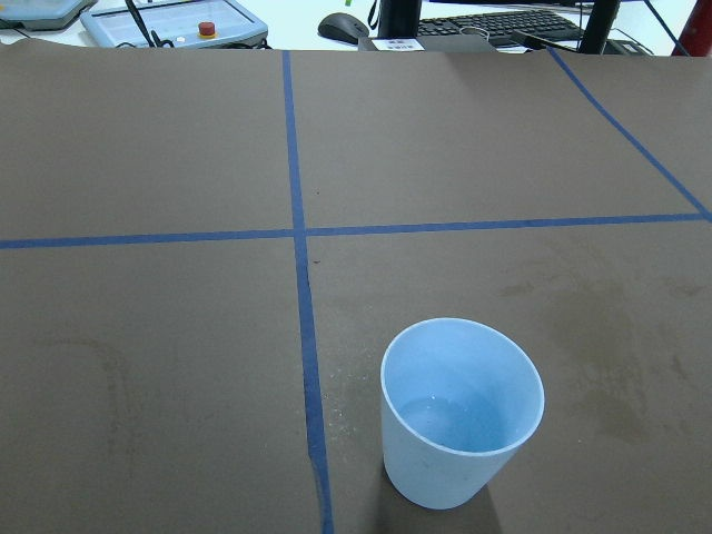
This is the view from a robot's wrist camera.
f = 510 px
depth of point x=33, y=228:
0.42 metres
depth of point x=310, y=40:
0.98 metres
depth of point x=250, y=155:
0.52 metres
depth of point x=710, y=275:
0.44 metres
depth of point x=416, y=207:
0.48 metres
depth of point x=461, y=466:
0.23 metres
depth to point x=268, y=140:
0.54 metres
